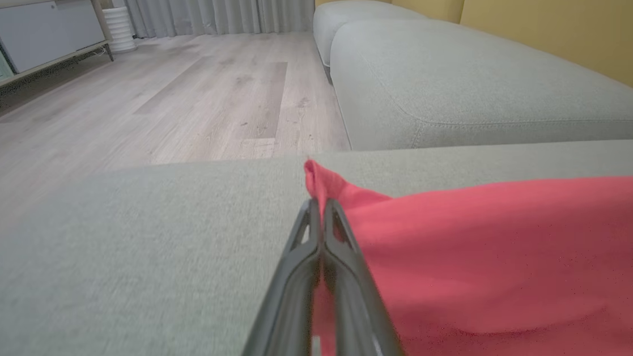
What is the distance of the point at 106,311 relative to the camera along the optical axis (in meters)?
0.154

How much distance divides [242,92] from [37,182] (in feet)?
3.242

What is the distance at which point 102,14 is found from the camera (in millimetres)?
2150

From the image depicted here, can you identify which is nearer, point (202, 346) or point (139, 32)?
point (202, 346)

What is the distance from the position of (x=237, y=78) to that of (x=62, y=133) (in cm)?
95.1

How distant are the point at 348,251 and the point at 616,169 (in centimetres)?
32.1

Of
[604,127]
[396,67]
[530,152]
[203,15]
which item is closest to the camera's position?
[530,152]

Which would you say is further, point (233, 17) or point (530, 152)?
point (233, 17)

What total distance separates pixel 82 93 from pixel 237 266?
2.048 m

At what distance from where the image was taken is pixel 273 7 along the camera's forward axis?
3.032 metres

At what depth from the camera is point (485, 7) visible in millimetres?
1116

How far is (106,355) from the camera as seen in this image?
0.134 metres

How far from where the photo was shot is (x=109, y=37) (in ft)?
7.349

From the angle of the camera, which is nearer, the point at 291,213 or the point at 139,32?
the point at 291,213

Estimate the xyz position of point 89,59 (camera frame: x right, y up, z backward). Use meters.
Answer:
(-1.956, 1.025, -2.348)

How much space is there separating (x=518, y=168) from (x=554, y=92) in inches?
14.29

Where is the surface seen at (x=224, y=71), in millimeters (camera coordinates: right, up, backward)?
(-632, 736, -1927)

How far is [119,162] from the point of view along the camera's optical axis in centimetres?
97.6

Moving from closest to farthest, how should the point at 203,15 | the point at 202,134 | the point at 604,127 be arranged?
the point at 604,127, the point at 202,134, the point at 203,15

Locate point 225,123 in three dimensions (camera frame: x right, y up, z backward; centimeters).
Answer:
(-40.1, 23.9, -123.7)

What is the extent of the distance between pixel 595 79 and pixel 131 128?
1.549 m

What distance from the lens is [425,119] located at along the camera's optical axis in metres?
0.462

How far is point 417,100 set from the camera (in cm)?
49.7
